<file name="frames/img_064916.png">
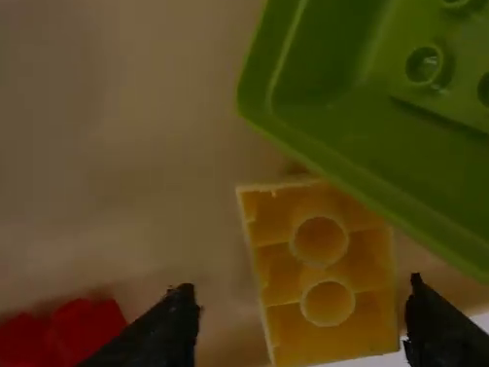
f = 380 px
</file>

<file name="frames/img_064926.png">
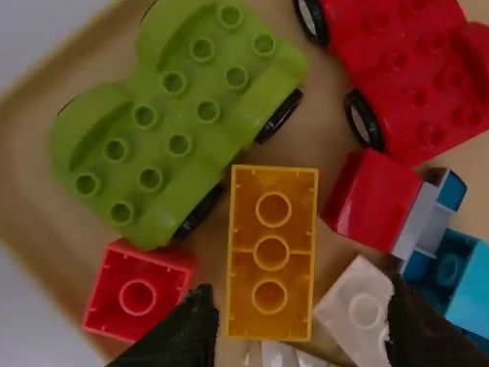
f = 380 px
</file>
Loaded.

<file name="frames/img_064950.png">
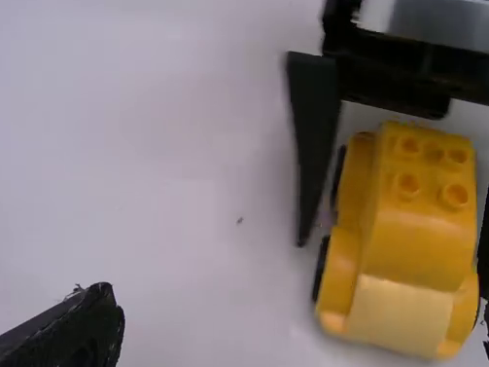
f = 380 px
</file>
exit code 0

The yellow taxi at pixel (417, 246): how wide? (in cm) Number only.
5.1
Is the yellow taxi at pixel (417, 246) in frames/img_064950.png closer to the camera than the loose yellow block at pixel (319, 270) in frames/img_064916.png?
No.
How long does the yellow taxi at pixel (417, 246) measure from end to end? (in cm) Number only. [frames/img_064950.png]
8.1
